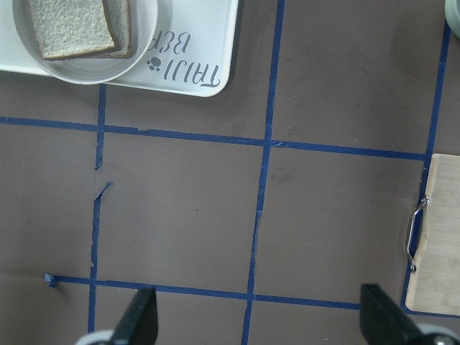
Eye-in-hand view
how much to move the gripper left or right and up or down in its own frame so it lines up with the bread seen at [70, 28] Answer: Left: 22.5 cm / up: 21.6 cm.
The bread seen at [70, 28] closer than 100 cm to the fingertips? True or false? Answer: True.
